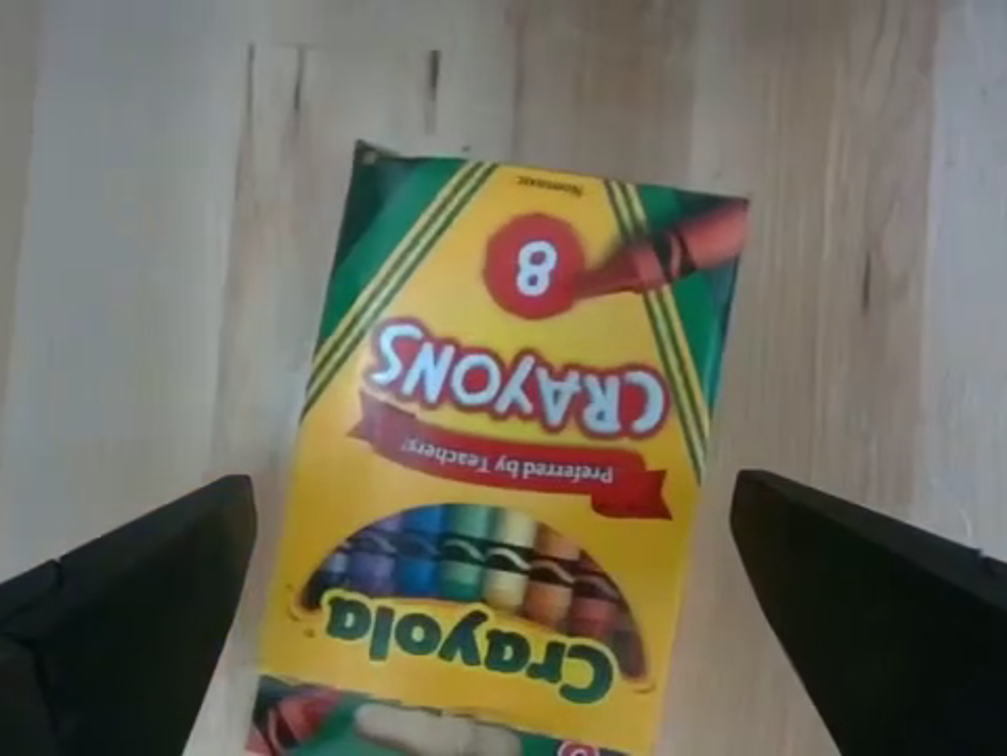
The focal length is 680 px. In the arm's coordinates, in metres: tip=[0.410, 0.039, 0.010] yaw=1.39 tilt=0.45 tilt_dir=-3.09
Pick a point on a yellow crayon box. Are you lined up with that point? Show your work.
Yellow crayon box: at (500, 463)
Spot straight below the gripper: (504, 500)
Offset right in the image: about -0.001 m
Offset up in the image: about 0.007 m
Image right, in the arm's axes = (cos(yaw), sin(yaw)) = (cos(1.39), sin(1.39)) = (0.180, 0.984)
Image up, in the arm's axes = (-sin(yaw), cos(yaw)) = (-0.984, 0.180)
Move = offset right * image right + offset up * image up = -0.001 * (0.180, 0.984) + 0.007 * (-0.984, 0.180) = (-0.007, 0.000) m
Target = tip + move = (0.410, 0.039) + (-0.007, 0.000) = (0.403, 0.039) m
Distance to move = sqrt((-0.007)^2 + 0.000^2) = 0.007 m
Lined up (within 0.02 m)? 0.007 < 0.02, so yes
